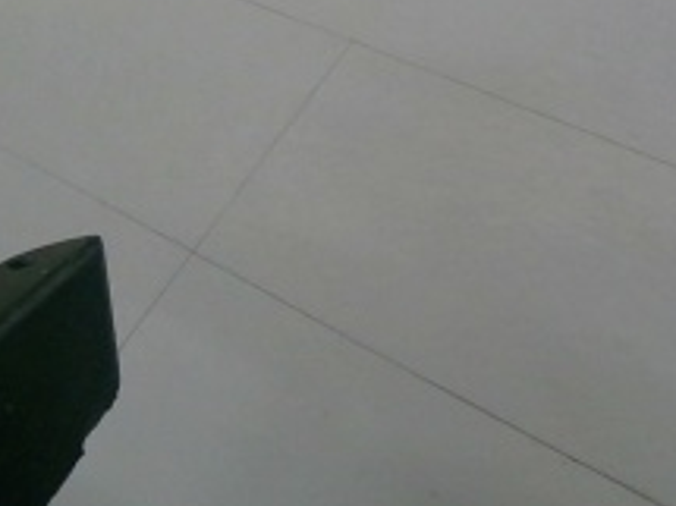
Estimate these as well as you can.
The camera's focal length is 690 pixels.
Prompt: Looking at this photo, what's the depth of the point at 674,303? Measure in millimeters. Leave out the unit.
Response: 182

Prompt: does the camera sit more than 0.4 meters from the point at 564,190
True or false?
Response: false

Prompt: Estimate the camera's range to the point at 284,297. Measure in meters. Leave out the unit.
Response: 0.202

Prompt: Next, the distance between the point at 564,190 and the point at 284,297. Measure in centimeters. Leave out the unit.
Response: 9.0

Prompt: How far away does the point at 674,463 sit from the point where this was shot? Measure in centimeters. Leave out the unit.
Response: 16.6

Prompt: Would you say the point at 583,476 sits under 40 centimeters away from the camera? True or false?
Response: true

